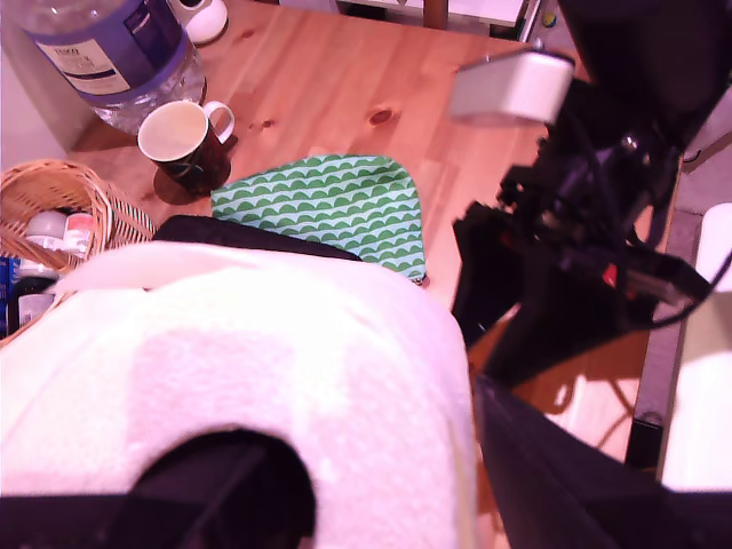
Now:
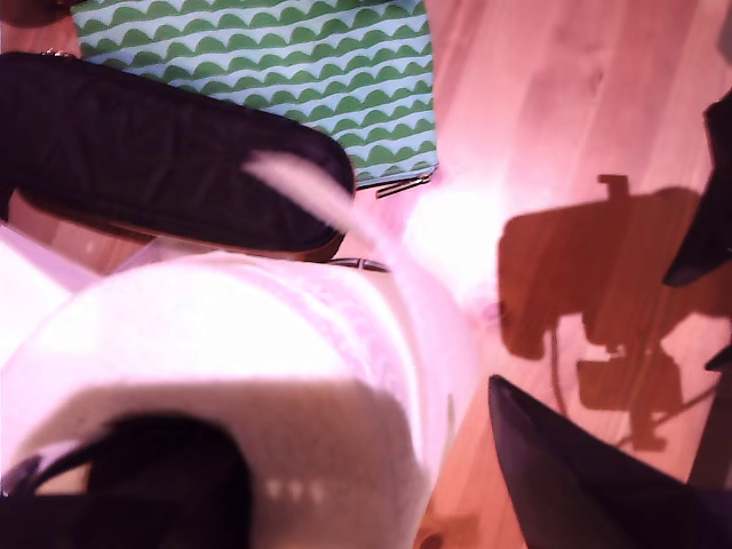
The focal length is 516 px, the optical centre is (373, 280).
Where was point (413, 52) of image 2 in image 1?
[408, 208]
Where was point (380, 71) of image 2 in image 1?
[387, 219]
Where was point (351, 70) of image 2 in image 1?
[370, 219]
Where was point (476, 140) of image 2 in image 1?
[451, 258]
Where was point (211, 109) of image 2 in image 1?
[285, 240]
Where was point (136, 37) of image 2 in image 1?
[246, 205]
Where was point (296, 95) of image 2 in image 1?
[337, 235]
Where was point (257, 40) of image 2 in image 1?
[315, 205]
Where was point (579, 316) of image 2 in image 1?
hidden
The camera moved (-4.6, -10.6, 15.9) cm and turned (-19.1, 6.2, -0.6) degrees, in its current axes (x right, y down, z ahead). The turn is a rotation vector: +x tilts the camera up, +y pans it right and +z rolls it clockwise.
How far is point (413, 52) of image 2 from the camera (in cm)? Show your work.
Match in image 1: (408, 208)
Lens distortion: small
With the camera's turn undone = (408, 208) rotated by (19.1, -6.2, 0.6) degrees = (354, 17)
Shift in x = 354 - 413 = -59 px
Pixels from centre = 354 - 373 = -19 px
Depth = (focal length * move right - pixels from centre * move ahead) / shift = (516 * (-4.6) - (-19) * 15.9) / (-59) = (-2373.6 - (-302.1)) / (-59) = -2071.5 / (-59) = 35.1 cm
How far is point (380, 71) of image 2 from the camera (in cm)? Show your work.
Match in image 1: (387, 219)
Lens distortion: small
With the camera's turn undone = (387, 219) rotated by (19.1, -6.2, 0.6) degrees = (331, 29)
Shift in x = 331 - 380 = -49 px
Pixels from centre = 331 - 373 = -42 px
Depth = (focal length * move right - pixels from centre * move ahead) / shift = (516 * (-4.6) - (-42) * 15.9) / (-49) = (-2373.6 - (-667.8)) / (-49) = -1705.8 / (-49) = 34.8 cm
